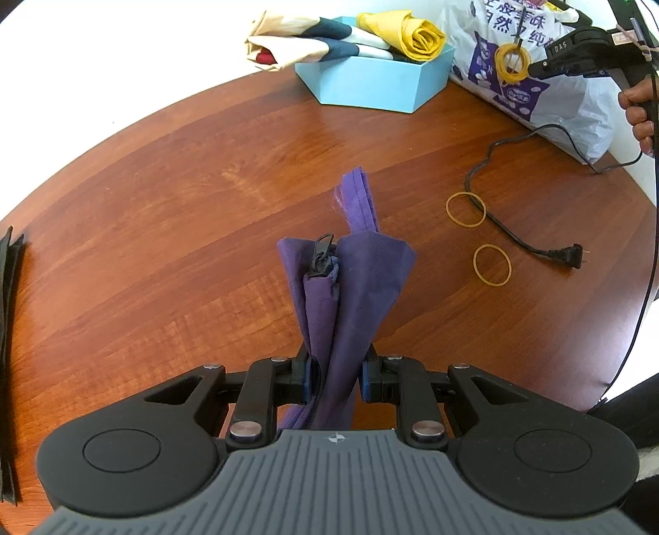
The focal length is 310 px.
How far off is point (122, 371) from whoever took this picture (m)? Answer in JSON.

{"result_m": 0.226}

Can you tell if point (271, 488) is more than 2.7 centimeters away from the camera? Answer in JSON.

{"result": true}

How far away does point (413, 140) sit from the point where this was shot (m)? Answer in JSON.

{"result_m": 0.363}

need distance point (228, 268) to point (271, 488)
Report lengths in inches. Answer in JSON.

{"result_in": 9.9}

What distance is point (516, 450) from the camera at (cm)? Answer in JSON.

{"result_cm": 4.9}

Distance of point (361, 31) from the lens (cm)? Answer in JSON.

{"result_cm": 32.7}

